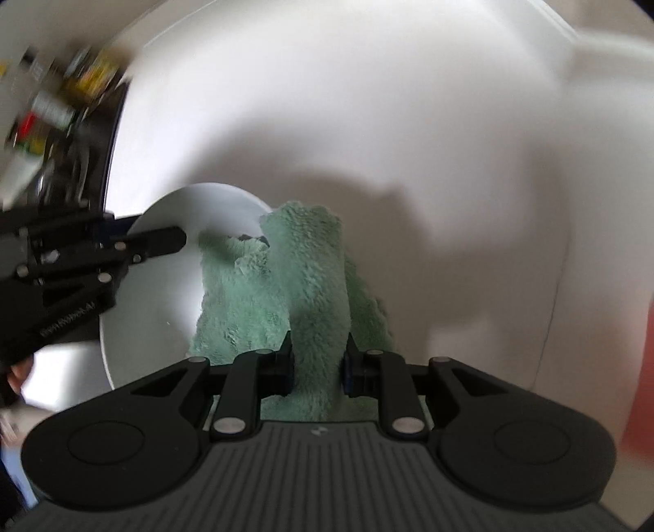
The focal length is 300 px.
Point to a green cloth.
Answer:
[311, 270]

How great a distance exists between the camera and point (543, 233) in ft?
0.492

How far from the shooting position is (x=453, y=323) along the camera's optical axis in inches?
6.35

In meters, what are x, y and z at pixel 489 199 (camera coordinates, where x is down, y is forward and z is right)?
(-0.044, 0.163, 0.102)

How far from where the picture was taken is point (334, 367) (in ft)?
0.349

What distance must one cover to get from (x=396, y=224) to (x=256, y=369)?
0.127 m

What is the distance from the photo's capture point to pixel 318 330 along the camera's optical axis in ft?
0.361

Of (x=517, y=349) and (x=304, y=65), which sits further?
(x=304, y=65)

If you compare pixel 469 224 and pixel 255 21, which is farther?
pixel 255 21

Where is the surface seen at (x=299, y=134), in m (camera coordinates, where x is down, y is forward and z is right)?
(-0.100, 0.207, -0.017)

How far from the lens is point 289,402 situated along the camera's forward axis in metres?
0.106

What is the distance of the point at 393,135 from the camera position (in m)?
0.186

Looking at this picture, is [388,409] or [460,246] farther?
[460,246]

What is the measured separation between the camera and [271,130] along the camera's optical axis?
0.707 ft

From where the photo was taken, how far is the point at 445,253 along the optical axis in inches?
6.60

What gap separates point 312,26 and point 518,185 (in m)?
0.225

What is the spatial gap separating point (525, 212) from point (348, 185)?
0.379 feet

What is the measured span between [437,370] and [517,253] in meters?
0.115
